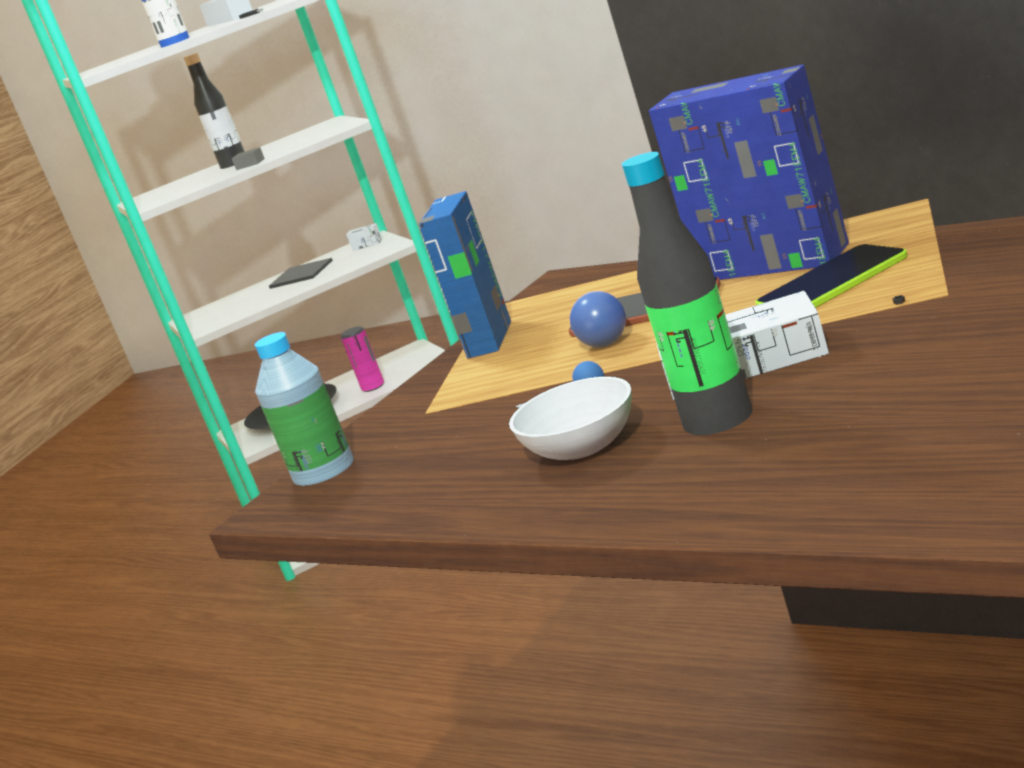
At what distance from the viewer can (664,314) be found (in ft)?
3.769

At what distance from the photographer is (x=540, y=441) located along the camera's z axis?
1.193 m

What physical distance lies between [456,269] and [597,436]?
1.276 feet

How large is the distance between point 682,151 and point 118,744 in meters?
1.684

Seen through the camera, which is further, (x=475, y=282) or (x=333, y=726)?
(x=333, y=726)

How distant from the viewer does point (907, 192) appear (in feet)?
5.953

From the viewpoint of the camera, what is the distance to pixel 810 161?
1.431 metres

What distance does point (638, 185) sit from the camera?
3.685 feet

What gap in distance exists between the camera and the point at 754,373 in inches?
49.65

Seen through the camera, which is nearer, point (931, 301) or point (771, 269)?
point (931, 301)

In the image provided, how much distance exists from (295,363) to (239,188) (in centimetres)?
326.5

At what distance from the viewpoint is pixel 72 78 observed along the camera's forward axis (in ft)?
8.658

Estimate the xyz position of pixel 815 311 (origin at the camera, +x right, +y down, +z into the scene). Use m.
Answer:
(0.263, -0.063, 1.243)

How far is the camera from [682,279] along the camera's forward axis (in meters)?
1.133

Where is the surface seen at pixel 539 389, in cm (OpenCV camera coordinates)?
(2.7, 0.5, 140.4)

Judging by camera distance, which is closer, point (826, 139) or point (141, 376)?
point (826, 139)

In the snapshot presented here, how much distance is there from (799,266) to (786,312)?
22.4cm

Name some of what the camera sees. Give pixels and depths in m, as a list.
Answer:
- ball [597,319]: 1.420 m
- box [752,173]: 1.451 m
